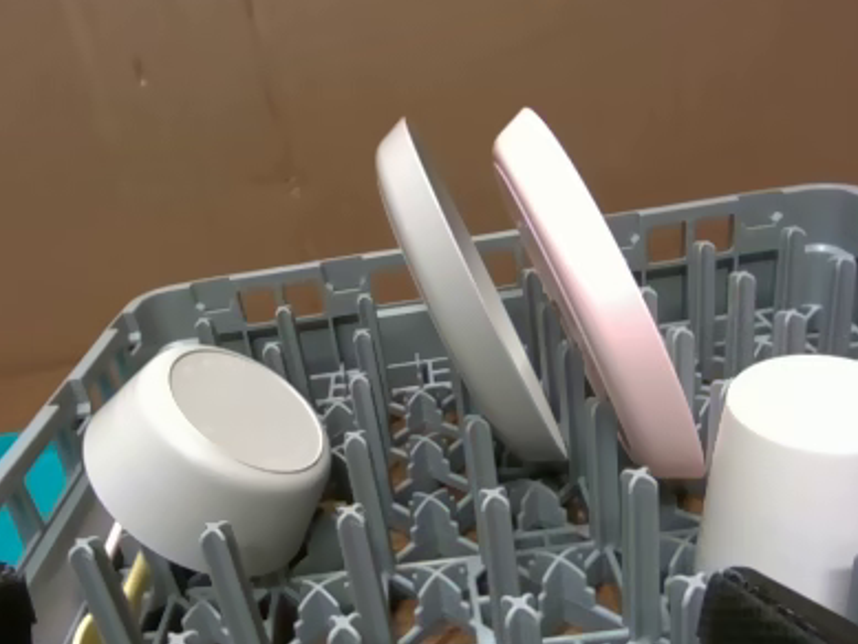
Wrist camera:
the small white bowl at [206, 451] offset from gripper (L/R) (millimetres; count right as positive) ... -66
the white plate at [455, 290] L/R of the fingertips ... right
the small white bowl at [206, 451] approach depth from the jaw tips (millimetres) ... 178
gripper approach offset of the white plate at [455, 290] (millimetres) ... 187
